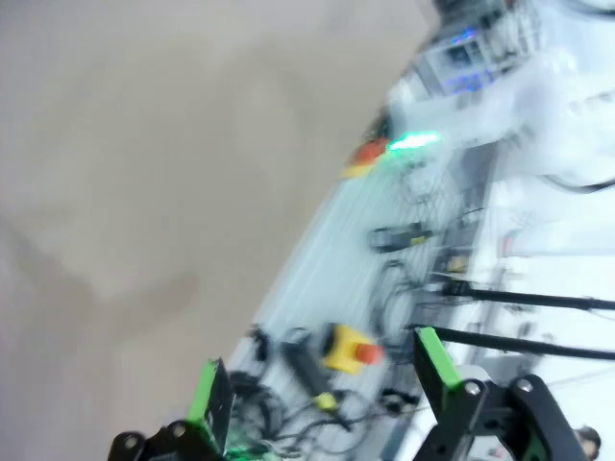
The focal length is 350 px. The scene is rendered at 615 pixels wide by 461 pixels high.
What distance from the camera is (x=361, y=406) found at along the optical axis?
2.500 feet

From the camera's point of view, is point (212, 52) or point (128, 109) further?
point (212, 52)

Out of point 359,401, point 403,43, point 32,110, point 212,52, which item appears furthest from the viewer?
point 359,401

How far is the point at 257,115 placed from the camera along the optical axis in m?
0.379

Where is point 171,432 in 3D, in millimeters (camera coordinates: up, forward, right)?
(-57, 86, -38)

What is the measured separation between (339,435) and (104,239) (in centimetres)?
66.3

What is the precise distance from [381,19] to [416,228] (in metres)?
0.498

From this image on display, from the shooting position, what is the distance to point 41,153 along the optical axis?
0.221 m

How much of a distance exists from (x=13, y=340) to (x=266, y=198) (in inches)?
11.88

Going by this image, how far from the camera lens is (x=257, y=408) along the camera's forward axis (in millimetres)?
506

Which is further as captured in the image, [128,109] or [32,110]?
[128,109]

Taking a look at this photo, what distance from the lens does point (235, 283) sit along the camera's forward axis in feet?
1.217

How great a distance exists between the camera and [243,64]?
14.15 inches

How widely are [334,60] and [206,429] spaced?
1.652 feet

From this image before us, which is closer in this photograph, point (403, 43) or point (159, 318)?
point (159, 318)

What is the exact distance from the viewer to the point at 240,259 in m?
0.374

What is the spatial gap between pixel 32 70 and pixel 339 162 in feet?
1.319

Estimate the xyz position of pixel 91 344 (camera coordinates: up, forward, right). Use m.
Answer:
(-0.093, 0.257, -0.183)

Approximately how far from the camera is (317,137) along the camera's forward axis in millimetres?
454

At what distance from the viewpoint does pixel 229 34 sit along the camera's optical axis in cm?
34.1

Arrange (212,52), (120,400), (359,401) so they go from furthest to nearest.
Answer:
(359,401), (212,52), (120,400)

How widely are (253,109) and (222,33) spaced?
97 millimetres

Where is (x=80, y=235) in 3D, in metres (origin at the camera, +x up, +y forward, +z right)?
(0.002, 0.251, -0.185)
